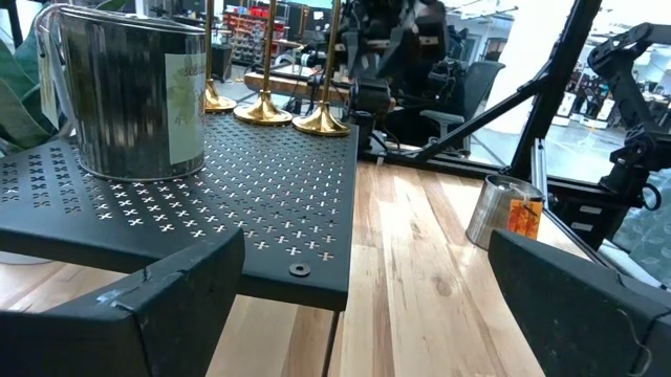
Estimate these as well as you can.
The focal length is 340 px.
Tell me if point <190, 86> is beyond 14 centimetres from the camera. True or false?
True.
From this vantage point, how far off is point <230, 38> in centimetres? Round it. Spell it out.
Three hundred thirty-four centimetres.
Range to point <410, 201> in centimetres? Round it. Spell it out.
Fifty-nine centimetres.
